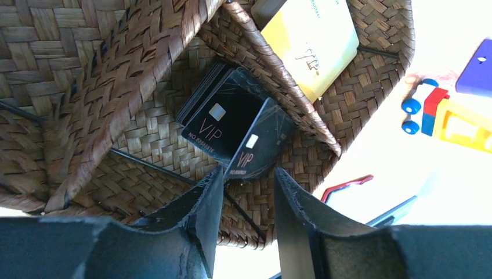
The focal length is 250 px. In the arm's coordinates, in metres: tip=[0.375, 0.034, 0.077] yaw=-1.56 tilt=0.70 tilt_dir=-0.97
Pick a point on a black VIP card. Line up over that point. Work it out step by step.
Black VIP card: at (268, 135)
Spot straight below the gripper: (217, 144)
Gap right in the image ≈ 0.041 m
Gap up in the image ≈ -0.002 m
Image right, in the arm's axes = (cos(yaw), sin(yaw)) = (cos(-1.56), sin(-1.56)) = (0.011, -1.000)
Image up, in the arm's axes = (-sin(yaw), cos(yaw)) = (1.000, 0.011)
Move = gap right * image right + gap up * image up = 0.041 * (0.011, -1.000) + (-0.002) * (1.000, 0.011) = (-0.002, -0.041) m
Goal = tip + move = (0.375, 0.034) + (-0.002, -0.041) = (0.373, -0.007) m
Length of the move = sqrt((-0.002)^2 + (-0.041)^2) = 0.041 m
Lined up before the move (within 0.02 m)? 0.041 >= 0.02, so no
